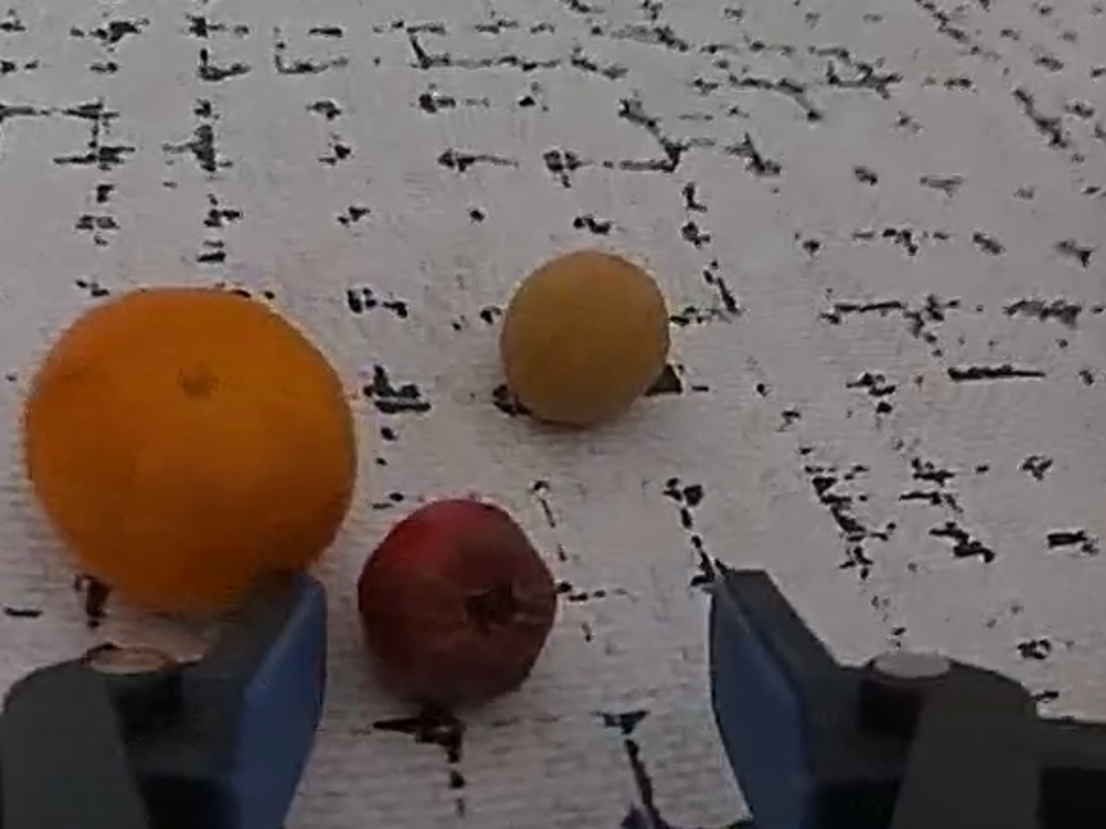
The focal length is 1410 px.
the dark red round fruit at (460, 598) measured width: 24mm.
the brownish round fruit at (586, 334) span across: 26mm.
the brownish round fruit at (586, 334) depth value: 209mm.
